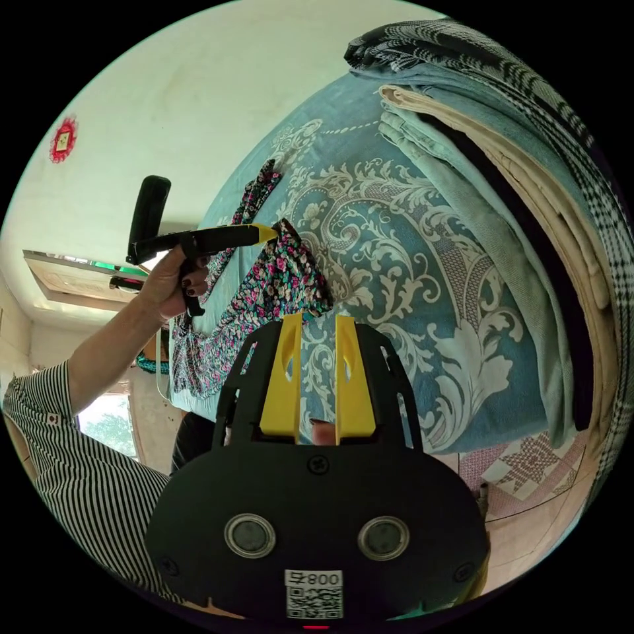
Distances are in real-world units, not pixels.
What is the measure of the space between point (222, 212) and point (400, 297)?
0.909m

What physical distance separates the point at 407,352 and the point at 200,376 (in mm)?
750

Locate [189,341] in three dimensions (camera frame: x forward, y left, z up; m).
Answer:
(0.778, 0.626, -0.088)

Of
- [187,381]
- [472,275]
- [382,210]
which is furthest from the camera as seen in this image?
[187,381]

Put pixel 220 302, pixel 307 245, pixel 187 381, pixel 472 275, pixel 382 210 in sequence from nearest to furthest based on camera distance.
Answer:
pixel 472 275, pixel 382 210, pixel 307 245, pixel 220 302, pixel 187 381

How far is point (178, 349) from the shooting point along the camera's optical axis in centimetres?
91.7

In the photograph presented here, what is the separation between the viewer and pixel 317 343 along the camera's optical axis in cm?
27.4

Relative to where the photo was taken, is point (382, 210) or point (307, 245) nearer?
point (382, 210)

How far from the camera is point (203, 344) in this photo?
65.9 cm

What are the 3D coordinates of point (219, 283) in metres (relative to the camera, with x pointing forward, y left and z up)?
(0.601, 0.351, 0.142)

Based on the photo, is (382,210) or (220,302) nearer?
(382,210)

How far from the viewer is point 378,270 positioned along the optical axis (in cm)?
22.7

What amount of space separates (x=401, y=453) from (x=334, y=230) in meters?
0.302

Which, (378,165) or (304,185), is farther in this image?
(304,185)

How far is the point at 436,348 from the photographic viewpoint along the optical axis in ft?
0.560

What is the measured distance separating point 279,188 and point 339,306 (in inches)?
15.97

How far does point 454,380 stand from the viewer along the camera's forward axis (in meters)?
0.153

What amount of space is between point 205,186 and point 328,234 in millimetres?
1108

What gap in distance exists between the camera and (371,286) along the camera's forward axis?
0.756 feet

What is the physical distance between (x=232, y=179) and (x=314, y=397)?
1.086m

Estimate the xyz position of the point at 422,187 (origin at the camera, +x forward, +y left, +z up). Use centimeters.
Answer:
(18.7, -14.4, 18.5)

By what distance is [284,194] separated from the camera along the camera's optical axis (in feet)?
1.307

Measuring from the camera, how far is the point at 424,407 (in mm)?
168
